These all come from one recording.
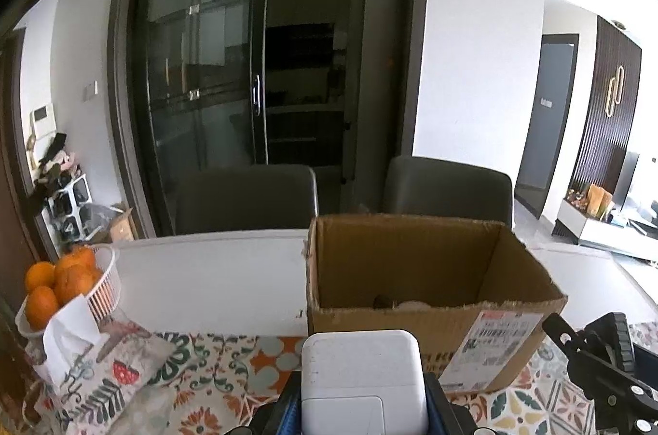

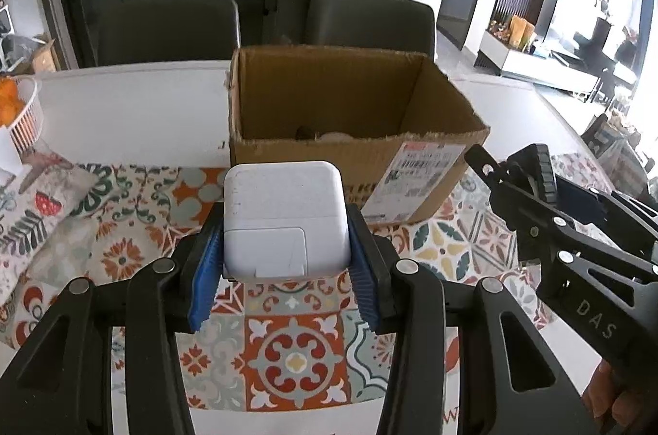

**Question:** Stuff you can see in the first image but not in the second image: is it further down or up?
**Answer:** up

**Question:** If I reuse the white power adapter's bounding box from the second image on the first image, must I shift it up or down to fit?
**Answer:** down

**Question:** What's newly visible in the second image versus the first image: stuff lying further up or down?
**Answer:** down

